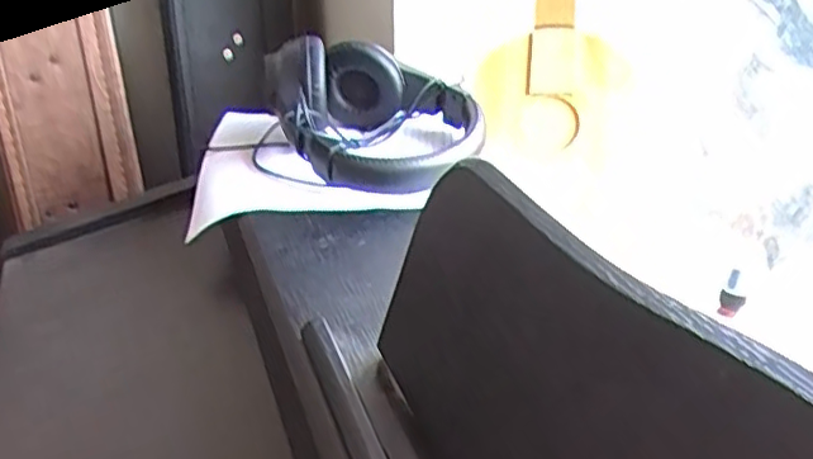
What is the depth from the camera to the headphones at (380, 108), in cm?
66.2
